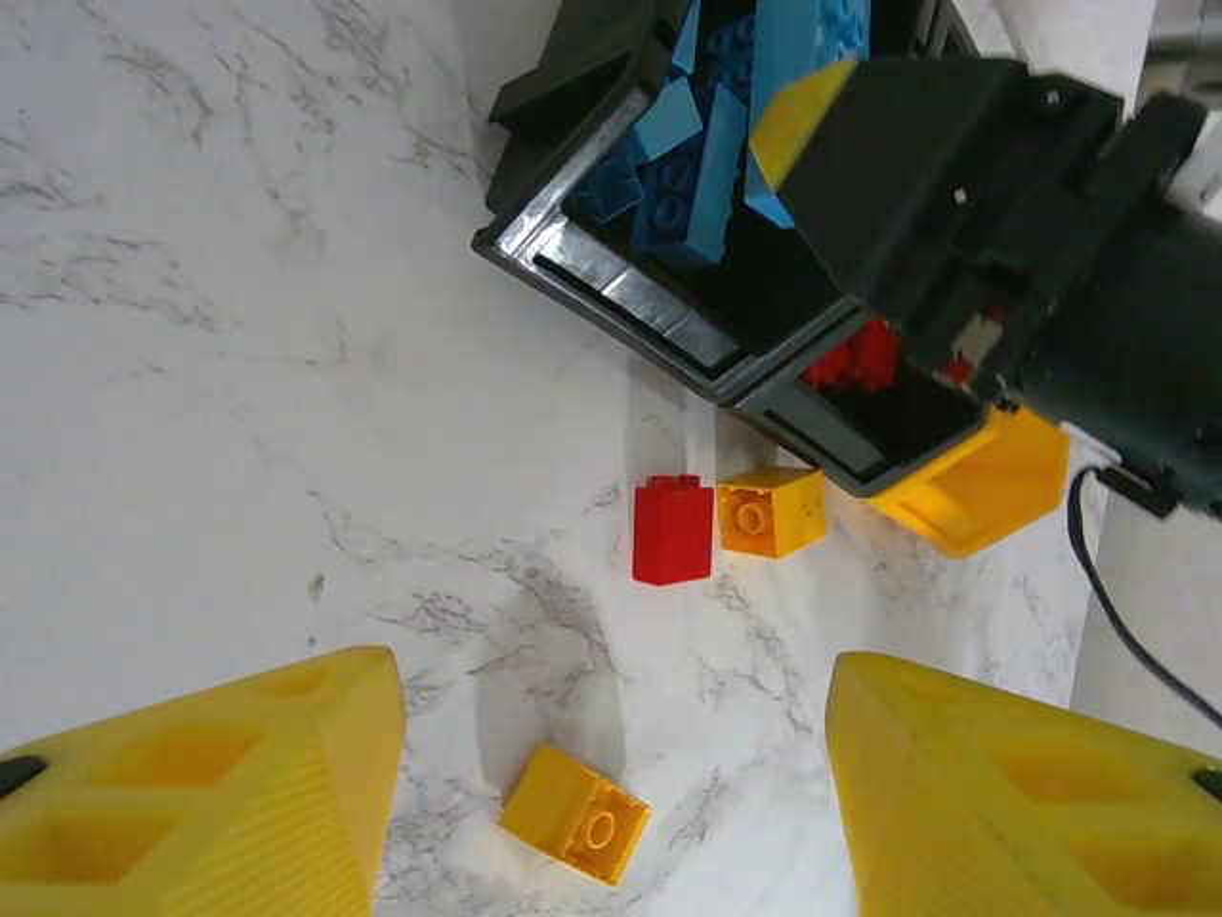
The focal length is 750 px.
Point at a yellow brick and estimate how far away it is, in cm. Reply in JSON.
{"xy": [577, 816], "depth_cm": 26.2}
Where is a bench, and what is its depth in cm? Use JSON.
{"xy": [231, 344], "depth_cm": 20.0}
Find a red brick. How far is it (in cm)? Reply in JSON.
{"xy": [673, 530], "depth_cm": 29.9}
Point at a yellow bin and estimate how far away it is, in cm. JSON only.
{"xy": [993, 497], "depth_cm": 43.8}
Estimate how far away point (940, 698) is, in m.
0.08
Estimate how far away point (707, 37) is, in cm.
31.2
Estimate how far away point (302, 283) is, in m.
0.21
